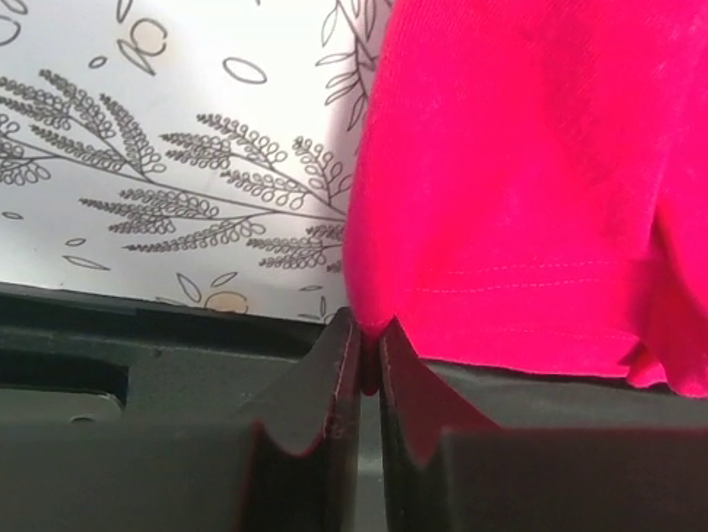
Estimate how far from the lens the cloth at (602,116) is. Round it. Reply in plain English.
11 cm from the camera.

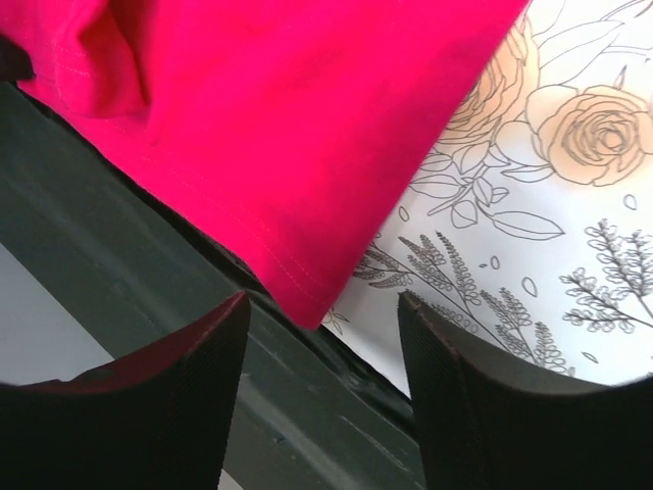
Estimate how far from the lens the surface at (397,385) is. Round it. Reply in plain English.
16 cm from the camera.

